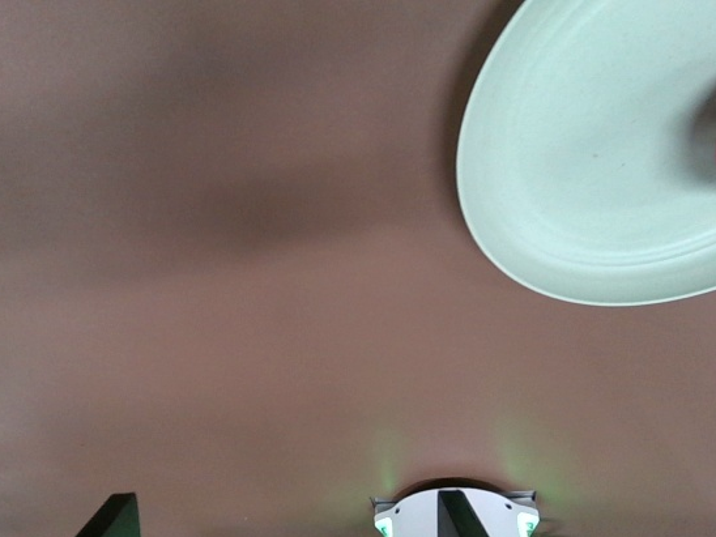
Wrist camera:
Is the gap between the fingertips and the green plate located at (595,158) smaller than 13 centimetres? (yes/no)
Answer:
No.
